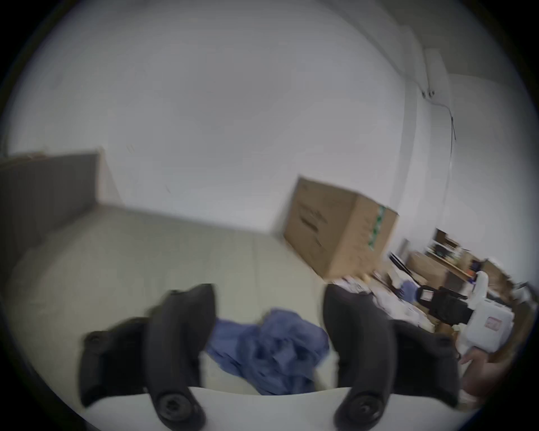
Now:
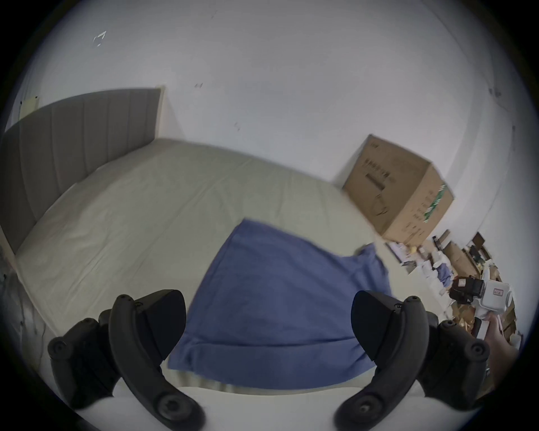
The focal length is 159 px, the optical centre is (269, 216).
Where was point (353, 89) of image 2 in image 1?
[278, 136]
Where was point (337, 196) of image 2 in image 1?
[275, 246]
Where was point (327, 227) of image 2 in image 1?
[253, 286]
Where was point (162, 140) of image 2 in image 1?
[102, 206]
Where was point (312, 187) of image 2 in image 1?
[245, 242]
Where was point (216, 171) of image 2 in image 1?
[147, 242]
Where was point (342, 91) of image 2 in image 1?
[266, 140]
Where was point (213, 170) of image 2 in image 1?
[144, 241]
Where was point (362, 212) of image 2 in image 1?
[301, 255]
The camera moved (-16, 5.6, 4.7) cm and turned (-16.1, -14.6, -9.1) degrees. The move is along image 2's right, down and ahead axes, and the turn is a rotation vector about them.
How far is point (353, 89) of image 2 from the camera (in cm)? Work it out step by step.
Match in image 1: (278, 136)
Lens distortion: too large to triangulate
Depth: about 76.0 cm
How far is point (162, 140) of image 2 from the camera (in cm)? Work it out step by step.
Match in image 1: (102, 206)
Lens distortion: too large to triangulate
Depth: about 84.0 cm
